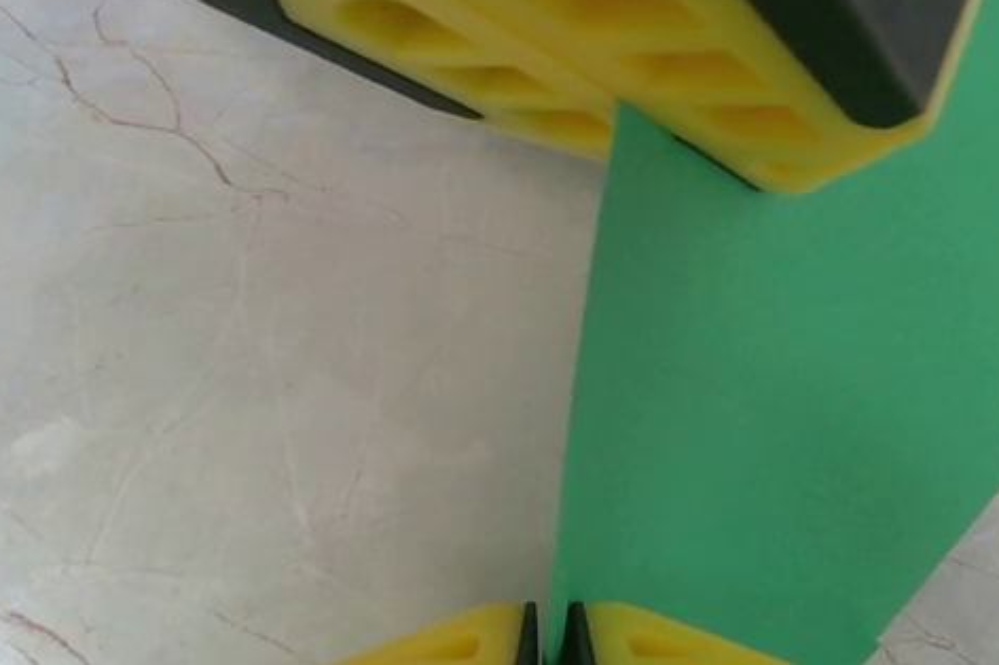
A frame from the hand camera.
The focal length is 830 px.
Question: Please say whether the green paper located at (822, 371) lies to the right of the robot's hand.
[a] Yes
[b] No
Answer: [a]

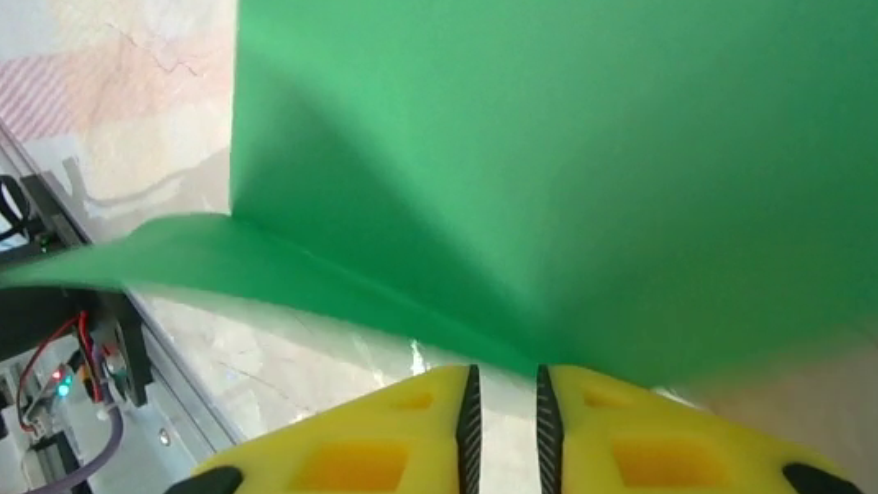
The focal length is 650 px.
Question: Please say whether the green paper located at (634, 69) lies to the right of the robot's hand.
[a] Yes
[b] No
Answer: [a]

